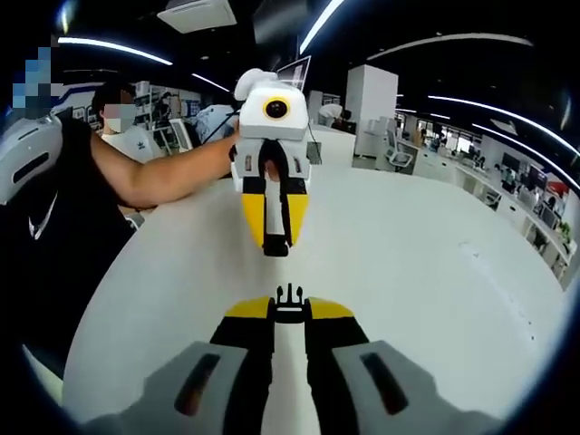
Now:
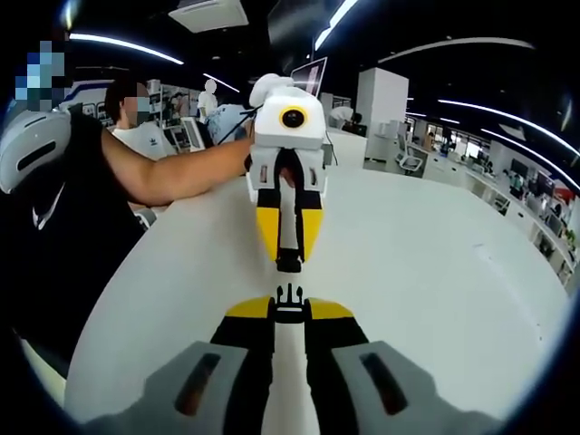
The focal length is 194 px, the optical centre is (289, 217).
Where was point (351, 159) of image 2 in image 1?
[339, 156]
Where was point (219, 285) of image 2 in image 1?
[208, 284]
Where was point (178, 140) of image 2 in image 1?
[167, 141]
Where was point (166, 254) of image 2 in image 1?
[157, 255]
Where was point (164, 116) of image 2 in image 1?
[154, 117]
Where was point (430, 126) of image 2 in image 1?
[421, 122]
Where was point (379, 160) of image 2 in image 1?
[369, 157]
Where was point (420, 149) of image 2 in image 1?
[410, 145]
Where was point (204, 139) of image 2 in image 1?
[192, 140]
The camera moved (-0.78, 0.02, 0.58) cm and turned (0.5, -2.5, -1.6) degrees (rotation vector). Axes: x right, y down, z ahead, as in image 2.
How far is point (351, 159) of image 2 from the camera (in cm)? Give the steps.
In image 1: (339, 156)
Lens distortion: small
With the camera's turn undone = (339, 156) rotated by (-0.5, 2.5, 1.6) degrees = (350, 159)
Parallax in x = 350 - 351 = -1 px, too small to triangulate
Depth ~ 195.5 cm
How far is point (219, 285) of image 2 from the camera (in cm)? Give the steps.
In image 1: (208, 284)
Lens distortion: too large to triangulate
Depth ~ 17.4 cm
